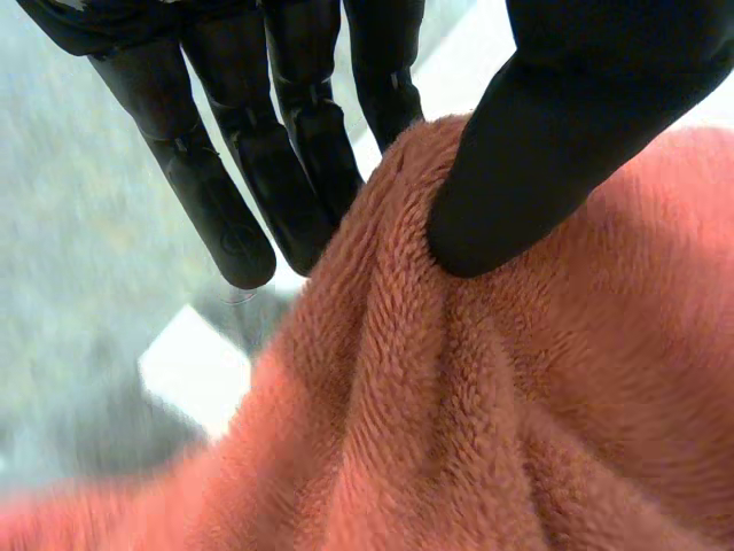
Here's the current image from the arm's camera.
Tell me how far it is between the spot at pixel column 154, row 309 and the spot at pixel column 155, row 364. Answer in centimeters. 7.0
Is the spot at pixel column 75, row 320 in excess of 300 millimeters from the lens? Yes.
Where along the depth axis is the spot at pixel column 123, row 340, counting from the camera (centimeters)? 53.3
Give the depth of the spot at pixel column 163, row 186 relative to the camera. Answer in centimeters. 52.3
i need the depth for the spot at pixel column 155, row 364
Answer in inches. 21.8
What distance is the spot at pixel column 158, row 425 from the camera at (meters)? 0.568
